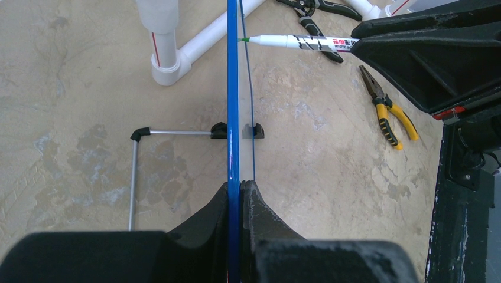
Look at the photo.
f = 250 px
Lining my fingers up with the marker at x=319, y=43 takes a sideways move of two inches right.
